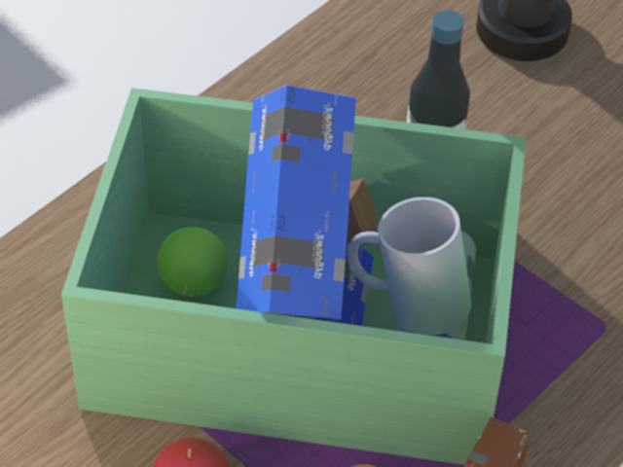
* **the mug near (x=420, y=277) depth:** 4.6 feet
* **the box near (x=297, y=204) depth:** 4.5 feet
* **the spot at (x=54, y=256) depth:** 5.3 feet
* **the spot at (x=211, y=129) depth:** 5.1 feet
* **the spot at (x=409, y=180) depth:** 5.1 feet
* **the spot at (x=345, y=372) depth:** 4.5 feet
